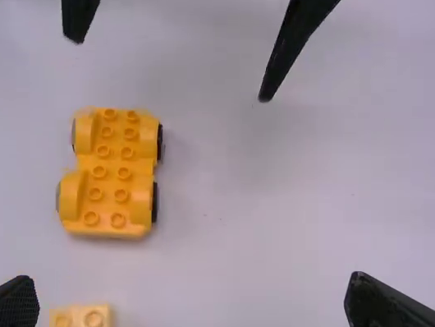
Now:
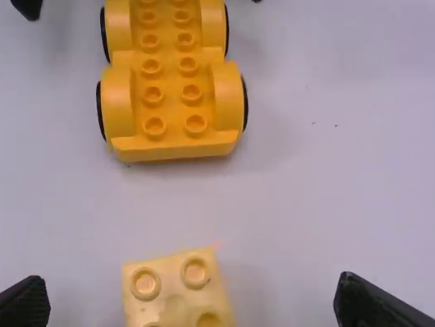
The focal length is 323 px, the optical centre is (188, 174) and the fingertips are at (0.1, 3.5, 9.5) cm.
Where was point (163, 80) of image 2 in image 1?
[106, 182]
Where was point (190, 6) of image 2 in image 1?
[137, 125]
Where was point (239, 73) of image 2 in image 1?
[150, 188]
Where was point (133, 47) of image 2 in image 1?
[91, 153]
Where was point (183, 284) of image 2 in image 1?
[84, 326]
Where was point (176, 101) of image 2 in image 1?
[110, 199]
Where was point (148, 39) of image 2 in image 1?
[102, 148]
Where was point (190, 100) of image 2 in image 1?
[118, 200]
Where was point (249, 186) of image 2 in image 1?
[154, 262]
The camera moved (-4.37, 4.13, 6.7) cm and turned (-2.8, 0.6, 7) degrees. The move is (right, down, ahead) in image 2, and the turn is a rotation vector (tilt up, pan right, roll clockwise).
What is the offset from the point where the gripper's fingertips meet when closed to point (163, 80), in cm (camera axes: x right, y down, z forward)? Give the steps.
Same point in image 1: (106, 182)
Lens distortion: small
Without the rotation = (106, 182) rotated by (2.8, -0.6, -7) degrees = (103, 176)
Parallax in y = 176 − 80 = 96 px
Pixels from centre = 176 − 174 = 2 px
Depth = (focal length × move down − pixels from centre × move ahead) / parallax = (323 × 4.13 − 2 × 6.7) / 96 = (1333.99 − 13.4) / 96 = 1320.59 / 96 = 13.8 cm
Right of the camera = (x − centre x) × depth / focal length = (163 − 188) × 13.8 / 323 = -1.1 cm
Down from the camera = (y − centre y) × depth / focal length = (80 − 174) × 13.8 / 323 = -4.0 cm
Offset = (right, down, depth) − fingertips = (-1.1, -4.0, 13.8) − (0.1, 3.5, 9.5) = (-1.2, -7.5, 4.3) cm
Between the fingers? no
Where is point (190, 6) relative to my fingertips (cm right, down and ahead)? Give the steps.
Same point in image 1: (137, 125)
Lens distortion: small
Without the rotation = (137, 125) rotated by (2.8, -0.6, -7) degrees = (126, 116)
Parallax in y = 116 − 6 = 110 px
Pixels from centre = 116 − 174 = -58 px
Depth = (focal length × move down − pixels from centre × move ahead) / parallax = (323 × 4.13 − (-58) × 6.7) / 110 = (1333.99 − (-388.6)) / 110 = 1722.59 / 110 = 15.7 cm
Right of the camera = (x − centre x) × depth / focal length = (190 − 188) × 15.7 / 323 = 0.1 cm
Down from the camera = (y − centre y) × depth / focal length = (6 − 174) × 15.7 / 323 = -8.2 cm
Offset = (right, down, depth) − fingertips = (0.1, -8.2, 15.7) − (0.1, 3.5, 9.5) = (0.0, -11.7, 6.2) cm
Between the fingers? no
